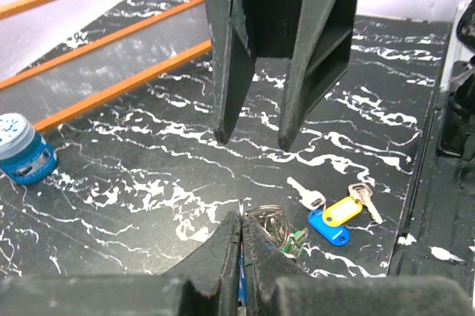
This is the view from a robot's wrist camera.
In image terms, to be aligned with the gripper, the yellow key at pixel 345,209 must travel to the left.
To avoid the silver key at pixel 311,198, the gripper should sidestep left.
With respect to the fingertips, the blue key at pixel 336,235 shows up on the right side of the frame.
